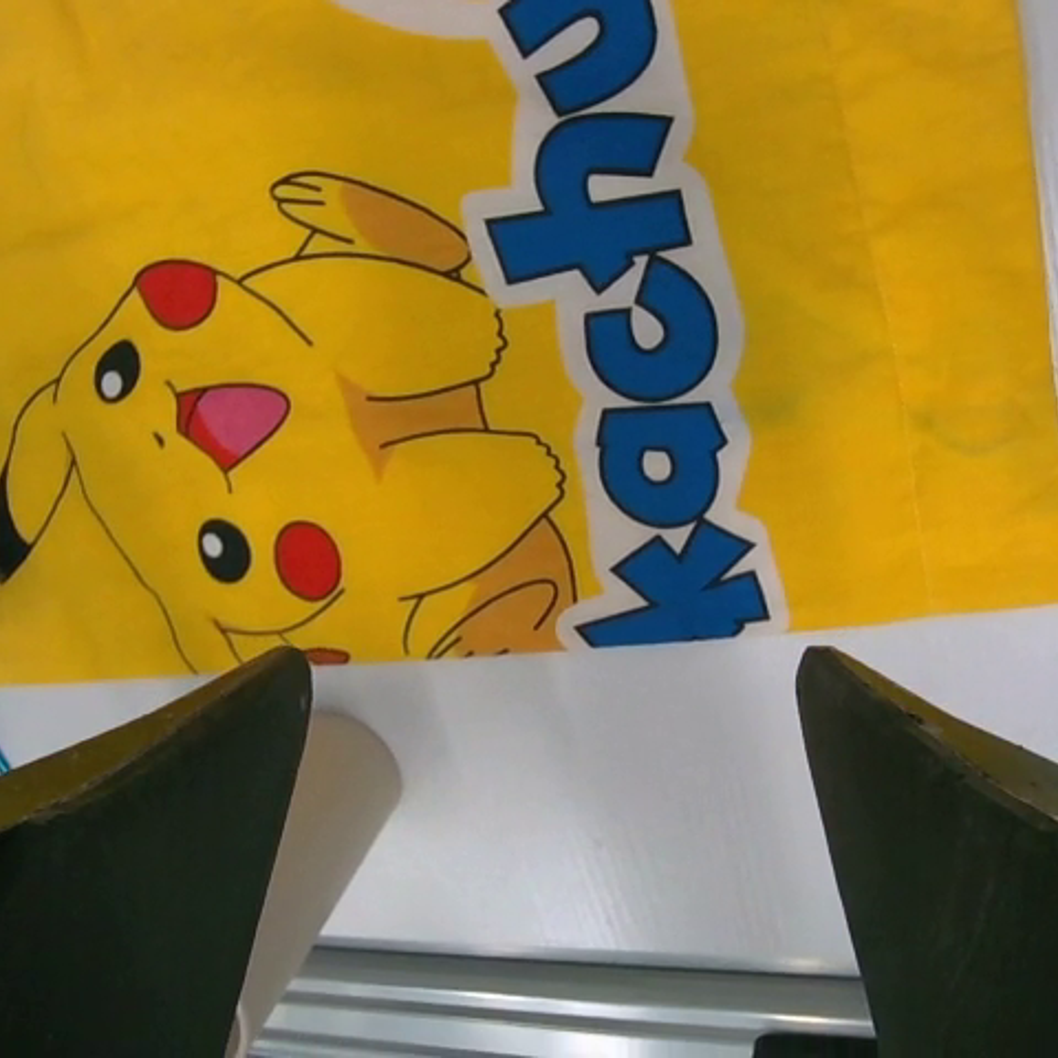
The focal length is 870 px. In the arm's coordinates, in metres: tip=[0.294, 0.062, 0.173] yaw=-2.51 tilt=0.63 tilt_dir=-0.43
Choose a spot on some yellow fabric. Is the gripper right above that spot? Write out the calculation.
Yellow fabric: pixel (67, 144)
Going straight down, the gripper lands at: (715, 450)
Offset right in the image ~ -0.255 m
Offset up in the image ~ 0.102 m
Image right, in the arm's axes = (cos(yaw), sin(yaw)) = (cos(-2.51), sin(-2.51)) = (-0.807, -0.590)
Image up, in the arm's axes = (-sin(yaw), cos(yaw)) = (0.590, -0.807)
Move = offset right * image right + offset up * image up = -0.255 * (-0.807, -0.590) + 0.102 * (0.590, -0.807) = (0.266, 0.068) m
Goal = tip + move = (0.294, 0.062) + (0.266, 0.068) = (0.560, 0.130) m
Length of the move = sqrt(0.266**2 + 0.068**2) = 0.275 m
Lined up (within 0.02 m)? 0.275 >= 0.02, so no
